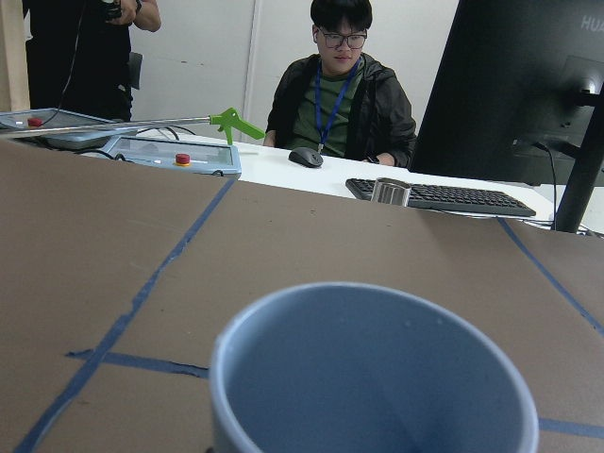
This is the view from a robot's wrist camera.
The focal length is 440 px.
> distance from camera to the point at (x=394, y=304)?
The point at (x=394, y=304) sits about 6.6 inches away.
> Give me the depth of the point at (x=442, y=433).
Somewhere near 6.1 inches.
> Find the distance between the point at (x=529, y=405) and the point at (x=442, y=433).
1.5 inches
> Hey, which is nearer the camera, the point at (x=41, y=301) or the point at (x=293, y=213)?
That would be the point at (x=41, y=301).
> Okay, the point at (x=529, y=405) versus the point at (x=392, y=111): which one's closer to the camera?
The point at (x=529, y=405) is in front.
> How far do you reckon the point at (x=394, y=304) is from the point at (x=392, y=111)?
I get 51.9 inches.
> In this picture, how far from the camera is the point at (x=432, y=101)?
I'd say 26.2 inches.
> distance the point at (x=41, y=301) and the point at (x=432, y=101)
About 22.7 inches, straight-line.
